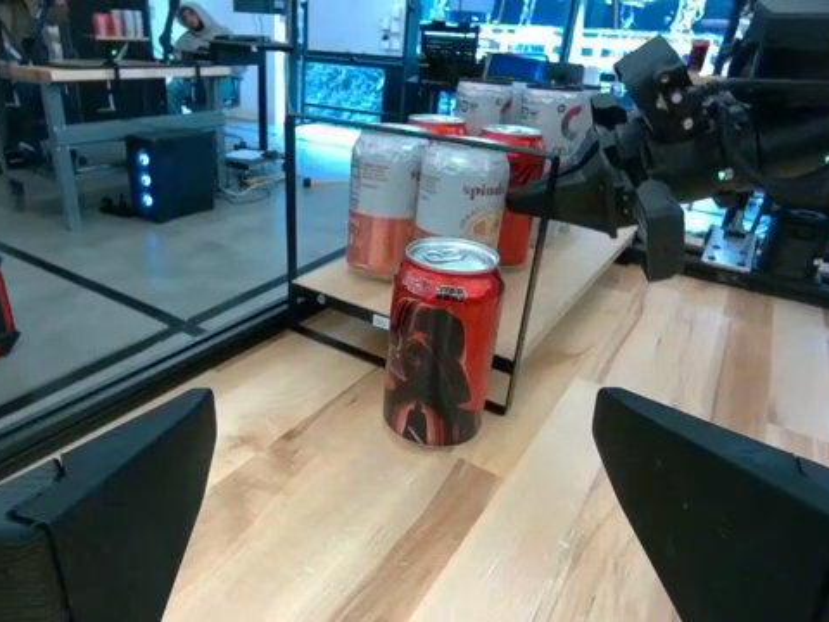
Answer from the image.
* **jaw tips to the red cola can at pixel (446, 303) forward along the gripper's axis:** 0.186 m
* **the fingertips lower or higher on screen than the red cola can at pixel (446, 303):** lower
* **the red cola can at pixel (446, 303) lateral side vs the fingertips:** right
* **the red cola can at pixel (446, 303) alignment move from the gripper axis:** 0.038 m right / 0.041 m down
